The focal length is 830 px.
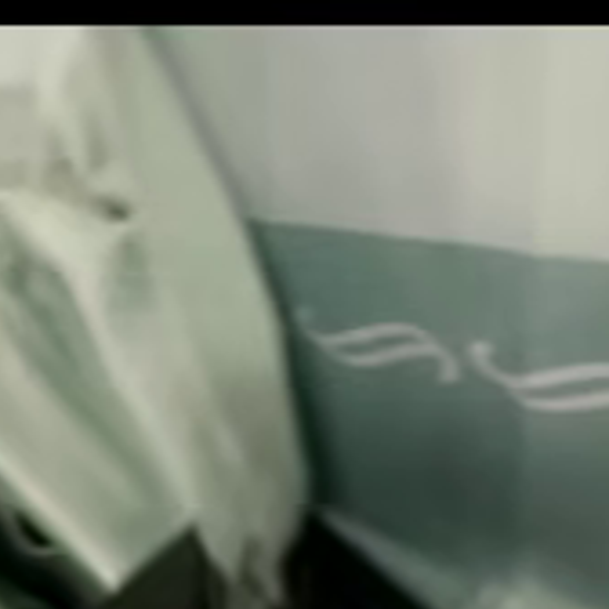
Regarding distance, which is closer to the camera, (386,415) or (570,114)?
(570,114)

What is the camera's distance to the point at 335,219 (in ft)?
0.489

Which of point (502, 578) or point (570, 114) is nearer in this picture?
point (570, 114)

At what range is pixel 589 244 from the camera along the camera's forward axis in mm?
123

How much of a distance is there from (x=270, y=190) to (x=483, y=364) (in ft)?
0.165

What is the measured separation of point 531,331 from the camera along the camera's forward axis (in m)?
0.132

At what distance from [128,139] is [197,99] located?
1.5cm

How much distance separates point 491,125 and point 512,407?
0.046 meters

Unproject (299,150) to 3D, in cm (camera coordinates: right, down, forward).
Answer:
(-0.1, -2.7, 14.9)

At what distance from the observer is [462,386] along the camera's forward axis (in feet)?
0.474

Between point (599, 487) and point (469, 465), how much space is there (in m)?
0.023

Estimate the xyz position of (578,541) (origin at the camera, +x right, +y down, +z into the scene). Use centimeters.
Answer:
(4.6, 4.0, 14.1)

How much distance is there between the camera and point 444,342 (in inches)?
5.65

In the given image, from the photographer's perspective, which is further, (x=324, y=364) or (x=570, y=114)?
(x=324, y=364)

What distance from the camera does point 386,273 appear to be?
0.479 feet

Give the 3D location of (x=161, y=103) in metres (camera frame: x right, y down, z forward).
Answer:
(-0.027, -0.038, 0.161)

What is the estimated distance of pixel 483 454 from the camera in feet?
0.482

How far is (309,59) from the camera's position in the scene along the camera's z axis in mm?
141

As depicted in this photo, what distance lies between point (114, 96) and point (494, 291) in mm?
80

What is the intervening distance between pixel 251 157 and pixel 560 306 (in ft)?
0.203

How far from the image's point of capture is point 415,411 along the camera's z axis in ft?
0.501
